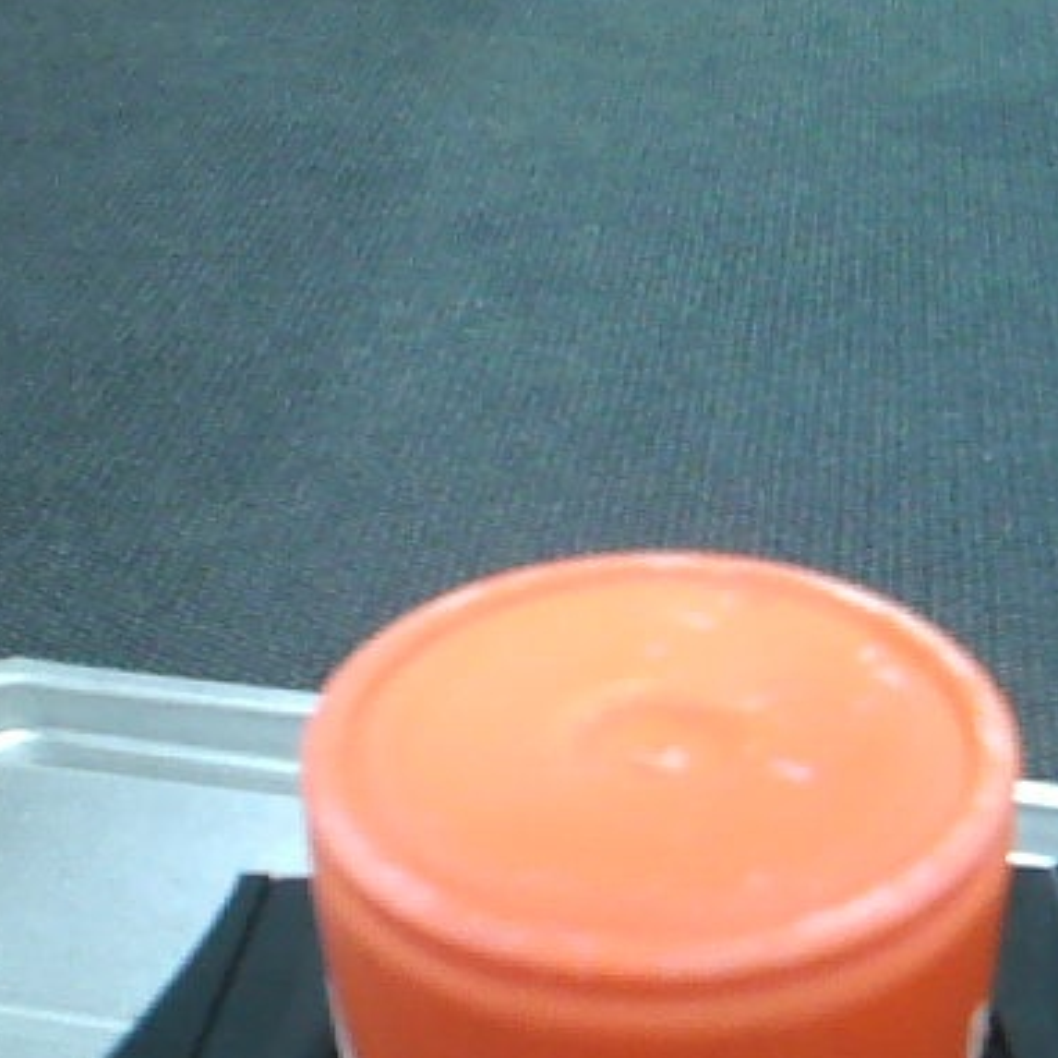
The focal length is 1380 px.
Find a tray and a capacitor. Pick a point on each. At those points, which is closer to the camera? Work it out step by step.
Tray: pixel (12, 857), depth ≈ 17.2 cm
Capacitor: pixel (660, 804), depth ≈ 7.8 cm
Depths: 7.8 < 17.2
Closer to the camera: capacitor
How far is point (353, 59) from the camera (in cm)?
35.2
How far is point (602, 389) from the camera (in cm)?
25.4
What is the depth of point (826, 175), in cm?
31.8
